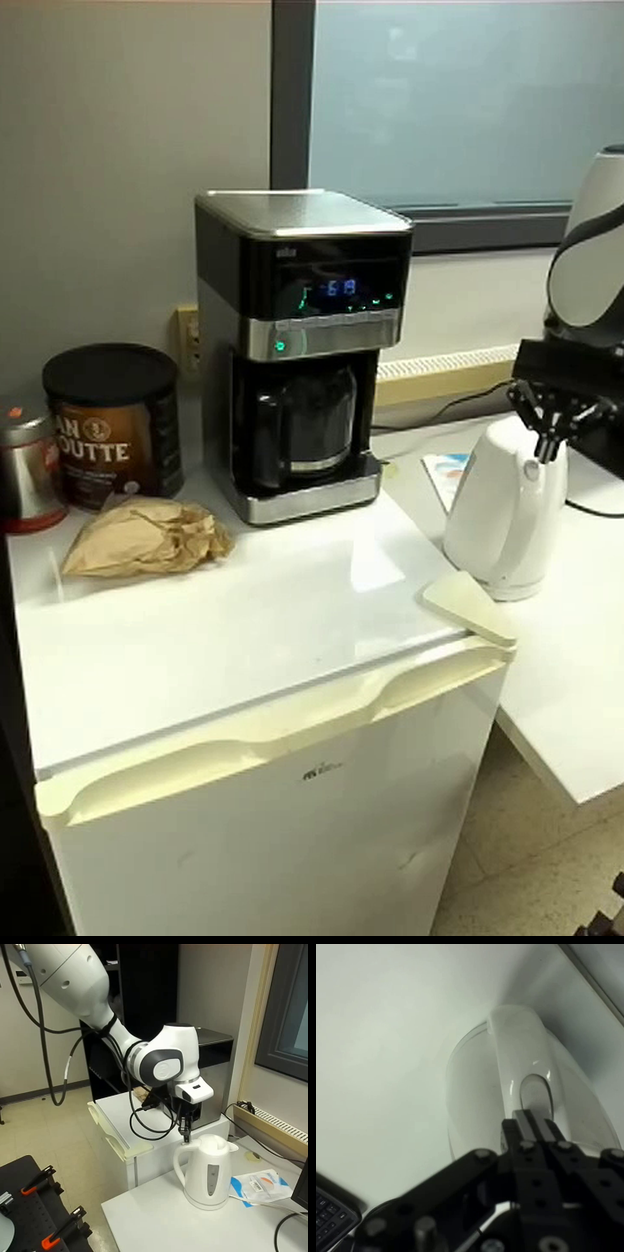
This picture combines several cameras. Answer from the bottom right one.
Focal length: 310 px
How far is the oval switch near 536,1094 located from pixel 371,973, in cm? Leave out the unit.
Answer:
27.3
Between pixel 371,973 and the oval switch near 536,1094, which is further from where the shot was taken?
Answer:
pixel 371,973
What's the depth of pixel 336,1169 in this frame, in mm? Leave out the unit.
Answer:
480
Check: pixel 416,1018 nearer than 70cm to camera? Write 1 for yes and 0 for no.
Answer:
1
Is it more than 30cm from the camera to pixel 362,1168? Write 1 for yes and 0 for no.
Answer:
1
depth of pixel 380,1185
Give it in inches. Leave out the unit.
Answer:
19.5
